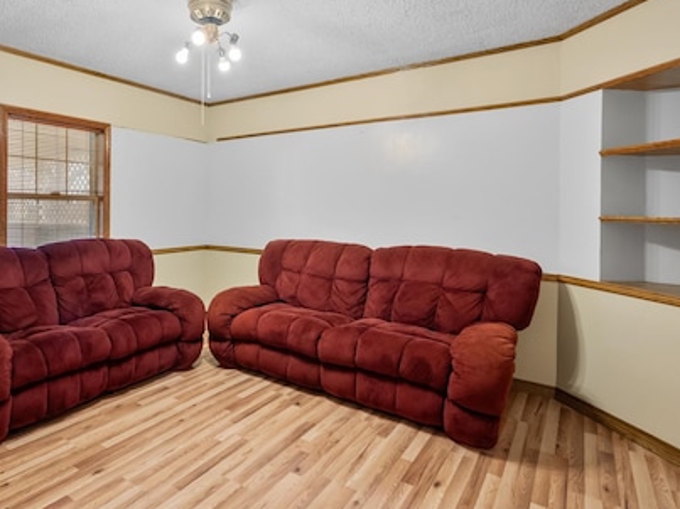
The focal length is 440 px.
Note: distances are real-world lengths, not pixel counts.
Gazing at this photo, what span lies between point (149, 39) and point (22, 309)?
2159 mm

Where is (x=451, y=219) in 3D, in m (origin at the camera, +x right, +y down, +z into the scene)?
(0.88, -0.30, 3.78)

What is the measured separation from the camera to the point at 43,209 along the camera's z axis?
11.4 ft

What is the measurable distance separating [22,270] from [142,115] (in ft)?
6.72

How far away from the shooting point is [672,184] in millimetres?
3164

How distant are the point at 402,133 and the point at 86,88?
9.54ft

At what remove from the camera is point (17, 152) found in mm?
3225

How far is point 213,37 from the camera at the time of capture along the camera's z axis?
256 centimetres

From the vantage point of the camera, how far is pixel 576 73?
3230 mm

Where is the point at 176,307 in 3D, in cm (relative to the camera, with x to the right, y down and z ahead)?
(-133, 42, 342)

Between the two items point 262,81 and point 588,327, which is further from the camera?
point 262,81

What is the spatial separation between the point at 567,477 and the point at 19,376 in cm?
294

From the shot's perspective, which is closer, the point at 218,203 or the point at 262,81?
the point at 262,81

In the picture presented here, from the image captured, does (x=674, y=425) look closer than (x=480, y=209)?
Yes

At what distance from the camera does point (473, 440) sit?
106 inches

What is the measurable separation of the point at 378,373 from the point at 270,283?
5.04 ft

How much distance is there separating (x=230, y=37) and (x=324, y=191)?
1863 mm

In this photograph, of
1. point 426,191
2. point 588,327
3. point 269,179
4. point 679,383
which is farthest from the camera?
point 269,179

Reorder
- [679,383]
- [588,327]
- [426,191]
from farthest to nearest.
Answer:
[426,191], [588,327], [679,383]

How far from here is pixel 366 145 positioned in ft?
13.4

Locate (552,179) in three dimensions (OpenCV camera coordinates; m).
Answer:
(1.51, -0.57, 3.45)

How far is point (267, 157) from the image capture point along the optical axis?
15.2 ft

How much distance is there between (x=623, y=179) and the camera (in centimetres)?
318
